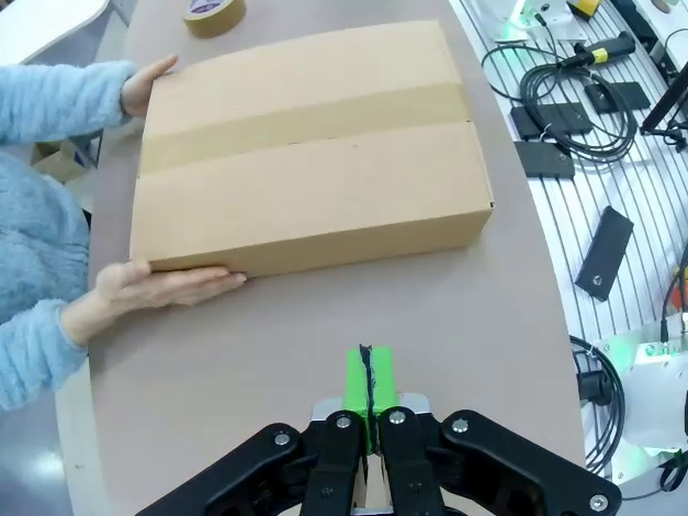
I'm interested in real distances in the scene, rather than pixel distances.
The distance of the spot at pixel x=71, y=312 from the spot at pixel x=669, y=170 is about 38.6 inches.
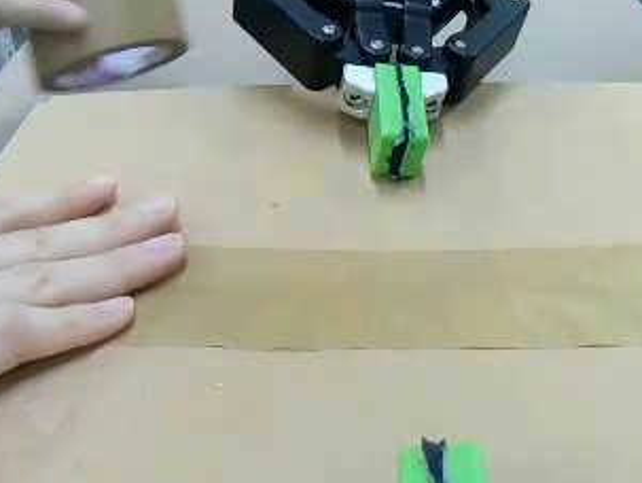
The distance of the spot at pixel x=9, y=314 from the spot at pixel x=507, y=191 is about 6.6 inches.
